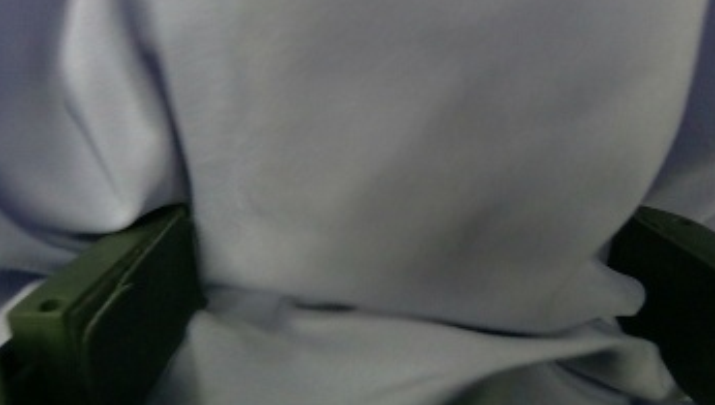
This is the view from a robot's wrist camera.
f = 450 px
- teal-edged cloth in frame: no
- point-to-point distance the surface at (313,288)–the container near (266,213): not found
- the lilac cloth near (410,133) depth (from camera): 2.7 inches
- the surface at (292,224) depth value: 3.0 inches
- the surface at (127,310) depth value: 2.7 inches
